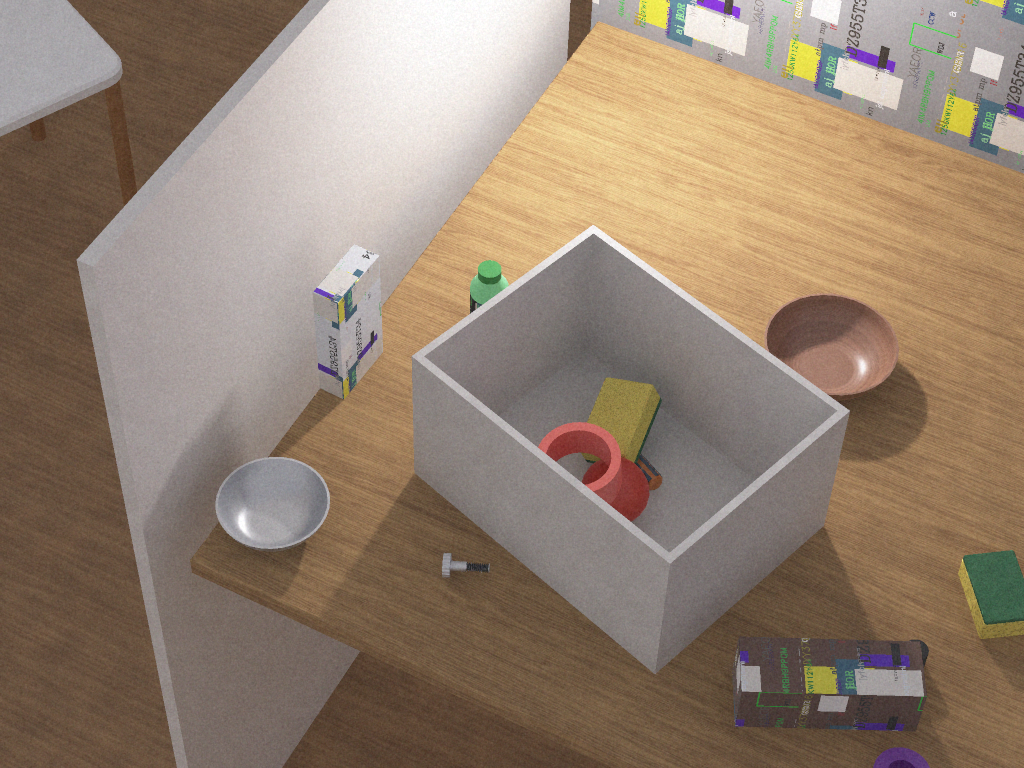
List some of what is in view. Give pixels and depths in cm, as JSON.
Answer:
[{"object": "bolt", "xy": [460, 566], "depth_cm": 251.5}, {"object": "sponge", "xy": [625, 415], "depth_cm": 260.0}]

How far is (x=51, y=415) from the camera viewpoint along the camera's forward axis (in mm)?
3749

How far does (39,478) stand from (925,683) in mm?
1818

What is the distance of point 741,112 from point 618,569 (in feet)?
3.009

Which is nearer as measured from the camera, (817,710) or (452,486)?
(817,710)

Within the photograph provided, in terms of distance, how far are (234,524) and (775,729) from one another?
67.8cm

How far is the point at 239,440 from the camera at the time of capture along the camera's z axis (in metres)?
2.680

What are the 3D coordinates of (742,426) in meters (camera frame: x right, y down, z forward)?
(0.277, 0.051, 2.579)

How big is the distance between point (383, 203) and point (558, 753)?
99.7 cm

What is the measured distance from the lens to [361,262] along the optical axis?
8.523ft

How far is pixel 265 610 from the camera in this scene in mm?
2991

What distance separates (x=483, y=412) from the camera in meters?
2.405

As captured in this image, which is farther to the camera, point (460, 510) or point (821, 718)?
point (460, 510)

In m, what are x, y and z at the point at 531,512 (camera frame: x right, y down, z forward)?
(0.022, 0.147, 2.451)

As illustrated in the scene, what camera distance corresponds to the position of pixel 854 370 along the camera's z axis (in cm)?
273.8

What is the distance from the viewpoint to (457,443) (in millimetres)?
2493

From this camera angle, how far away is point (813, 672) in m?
2.366

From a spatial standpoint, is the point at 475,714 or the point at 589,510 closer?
the point at 589,510
